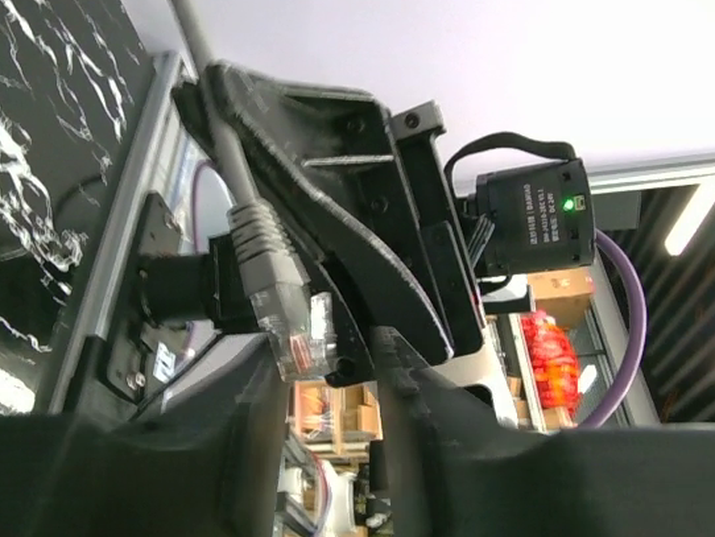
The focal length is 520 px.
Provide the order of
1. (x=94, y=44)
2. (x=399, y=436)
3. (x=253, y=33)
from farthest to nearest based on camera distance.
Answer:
(x=253, y=33), (x=94, y=44), (x=399, y=436)

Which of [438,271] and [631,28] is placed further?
[631,28]

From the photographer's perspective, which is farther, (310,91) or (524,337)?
(524,337)

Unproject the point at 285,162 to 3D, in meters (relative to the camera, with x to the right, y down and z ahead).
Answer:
(-0.019, -0.028, 0.137)

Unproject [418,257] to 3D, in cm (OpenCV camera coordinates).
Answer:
(2.2, -0.4, 18.8)

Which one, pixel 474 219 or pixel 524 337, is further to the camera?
pixel 524 337

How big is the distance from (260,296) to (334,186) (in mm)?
63

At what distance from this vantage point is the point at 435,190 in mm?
204

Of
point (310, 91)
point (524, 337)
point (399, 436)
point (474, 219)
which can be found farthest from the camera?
point (524, 337)

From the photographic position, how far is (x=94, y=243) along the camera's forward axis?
0.402m

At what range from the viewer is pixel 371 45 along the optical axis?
60.9 centimetres

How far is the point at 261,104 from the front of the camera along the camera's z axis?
136 millimetres

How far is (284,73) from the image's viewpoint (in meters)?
0.639

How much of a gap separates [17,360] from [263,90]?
27.1cm

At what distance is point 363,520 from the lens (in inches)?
42.71

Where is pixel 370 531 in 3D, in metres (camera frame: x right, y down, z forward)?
(0.026, 0.557, 1.086)

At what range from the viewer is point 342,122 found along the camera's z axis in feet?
0.599

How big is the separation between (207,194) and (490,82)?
0.388m

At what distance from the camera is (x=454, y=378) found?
203mm

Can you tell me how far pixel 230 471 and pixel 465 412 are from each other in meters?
0.040

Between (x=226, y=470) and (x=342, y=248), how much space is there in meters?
0.109

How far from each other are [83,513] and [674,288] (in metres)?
4.092

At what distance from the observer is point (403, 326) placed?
182 millimetres
